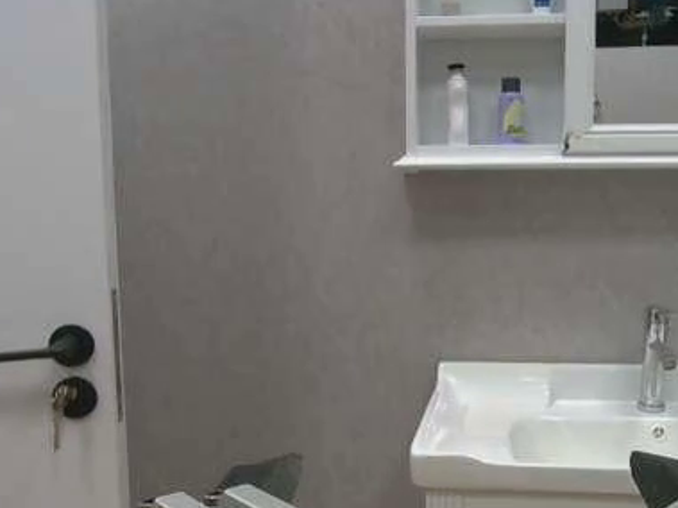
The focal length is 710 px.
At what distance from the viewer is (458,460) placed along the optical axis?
89.2 cm

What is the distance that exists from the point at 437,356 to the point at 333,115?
0.500m

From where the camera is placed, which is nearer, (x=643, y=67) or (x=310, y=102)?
(x=643, y=67)

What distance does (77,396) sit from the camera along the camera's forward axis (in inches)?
33.93

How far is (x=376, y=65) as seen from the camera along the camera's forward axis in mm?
1342

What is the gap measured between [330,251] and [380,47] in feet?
1.291

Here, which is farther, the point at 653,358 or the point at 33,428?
the point at 653,358

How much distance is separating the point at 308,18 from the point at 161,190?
435 millimetres

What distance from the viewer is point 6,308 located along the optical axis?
0.873 meters

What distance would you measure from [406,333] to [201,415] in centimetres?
45.3

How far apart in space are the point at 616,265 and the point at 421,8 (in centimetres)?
59.3

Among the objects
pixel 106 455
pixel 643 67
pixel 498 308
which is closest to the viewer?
pixel 106 455

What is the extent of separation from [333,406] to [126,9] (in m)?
0.864

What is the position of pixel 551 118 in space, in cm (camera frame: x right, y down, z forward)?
(39.3, -25.0, 127.5)

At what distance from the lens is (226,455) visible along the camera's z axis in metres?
1.433

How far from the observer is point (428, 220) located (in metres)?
1.328

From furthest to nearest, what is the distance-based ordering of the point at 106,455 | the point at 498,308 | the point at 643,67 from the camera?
the point at 498,308 > the point at 643,67 > the point at 106,455

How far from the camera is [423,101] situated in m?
1.320

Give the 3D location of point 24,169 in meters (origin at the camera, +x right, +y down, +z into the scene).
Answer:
(-0.360, -0.096, 0.868)

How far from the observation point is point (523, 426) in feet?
3.676

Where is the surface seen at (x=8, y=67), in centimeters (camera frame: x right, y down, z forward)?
(-37.3, -21.1, 86.8)

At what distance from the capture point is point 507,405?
1.226 metres

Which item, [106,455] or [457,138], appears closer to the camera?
[106,455]
